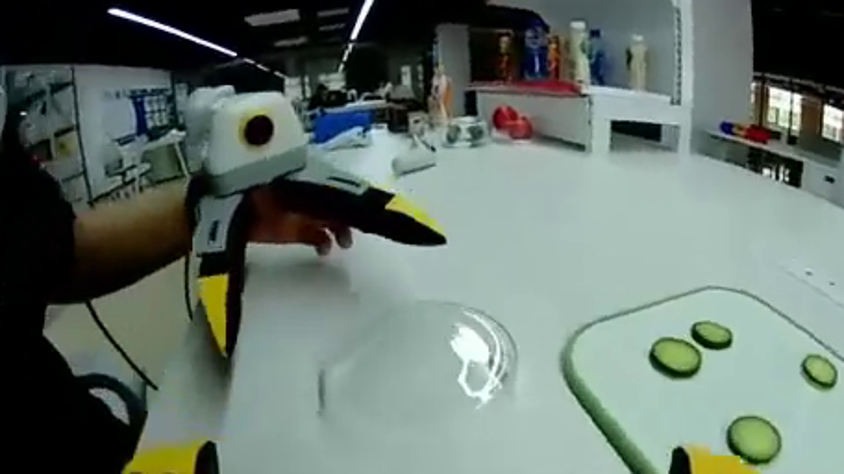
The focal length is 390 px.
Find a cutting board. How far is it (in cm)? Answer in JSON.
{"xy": [650, 411], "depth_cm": 16.7}
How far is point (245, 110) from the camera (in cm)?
22.7
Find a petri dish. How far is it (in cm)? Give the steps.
Position in the image: (428, 365)
Edges: (322, 367), (515, 367)
Apparent size = 515 - 322 = 193 px
True size ≈ 11.5 cm
Distance = focal length × true size / apparent size = 390 × 11.5 / 193 = 23.2 cm
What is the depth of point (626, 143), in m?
1.068
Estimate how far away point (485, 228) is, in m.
0.422
